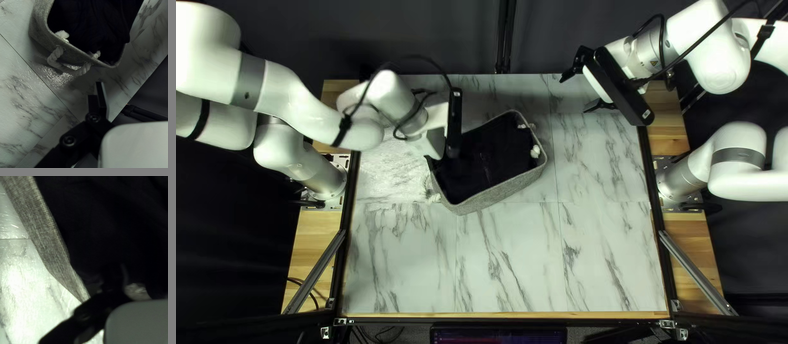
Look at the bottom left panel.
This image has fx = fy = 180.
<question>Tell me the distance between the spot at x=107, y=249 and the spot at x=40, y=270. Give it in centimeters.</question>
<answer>16.3 centimeters</answer>
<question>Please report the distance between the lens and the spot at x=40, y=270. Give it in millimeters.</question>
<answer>271 millimeters</answer>
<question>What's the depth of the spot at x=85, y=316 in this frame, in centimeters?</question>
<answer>9.4 centimeters</answer>
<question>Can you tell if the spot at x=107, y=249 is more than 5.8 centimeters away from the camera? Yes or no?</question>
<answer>yes</answer>
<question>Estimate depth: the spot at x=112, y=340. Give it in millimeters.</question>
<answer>65 millimeters</answer>
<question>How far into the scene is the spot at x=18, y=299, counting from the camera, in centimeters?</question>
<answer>27.1 centimeters</answer>
